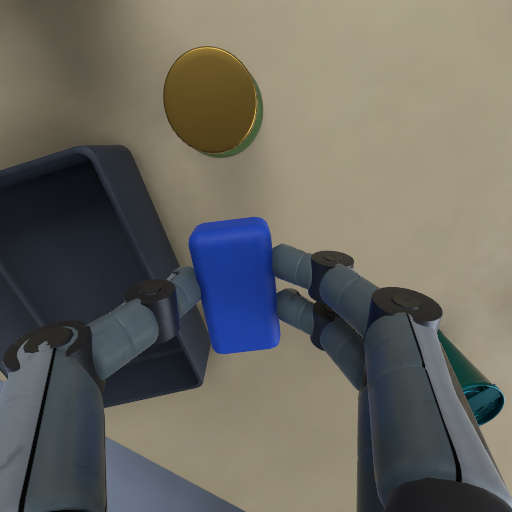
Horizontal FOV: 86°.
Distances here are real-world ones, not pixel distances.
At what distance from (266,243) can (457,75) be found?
17.8 cm

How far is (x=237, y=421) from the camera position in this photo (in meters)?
0.296

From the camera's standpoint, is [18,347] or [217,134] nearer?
[18,347]

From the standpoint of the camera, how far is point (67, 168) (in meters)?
0.186

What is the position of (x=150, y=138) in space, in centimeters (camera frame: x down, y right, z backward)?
(-8.0, -7.2, -18.5)

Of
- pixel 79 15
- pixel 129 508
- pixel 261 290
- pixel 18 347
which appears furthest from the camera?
pixel 129 508

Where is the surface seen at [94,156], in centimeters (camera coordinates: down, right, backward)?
(-5.2, -8.5, -14.3)

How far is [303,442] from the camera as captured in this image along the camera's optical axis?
312 mm

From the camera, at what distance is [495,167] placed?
196 millimetres

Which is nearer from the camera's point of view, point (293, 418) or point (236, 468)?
point (293, 418)

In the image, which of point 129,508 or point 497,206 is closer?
point 497,206

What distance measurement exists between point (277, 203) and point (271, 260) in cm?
9.9

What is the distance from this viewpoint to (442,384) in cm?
5.3

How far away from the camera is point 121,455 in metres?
0.649

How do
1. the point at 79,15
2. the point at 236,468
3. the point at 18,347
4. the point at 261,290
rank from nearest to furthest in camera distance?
the point at 18,347 → the point at 261,290 → the point at 79,15 → the point at 236,468

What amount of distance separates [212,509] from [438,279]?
0.862m

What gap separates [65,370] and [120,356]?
0.019m

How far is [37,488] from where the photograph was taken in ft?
0.141

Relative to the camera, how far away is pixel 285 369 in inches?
10.56

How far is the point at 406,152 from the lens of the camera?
0.191 meters

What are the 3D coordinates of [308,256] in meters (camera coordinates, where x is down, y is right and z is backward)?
(0.000, 0.021, -0.108)

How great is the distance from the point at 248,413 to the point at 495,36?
363 mm

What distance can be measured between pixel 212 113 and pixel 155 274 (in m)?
0.103
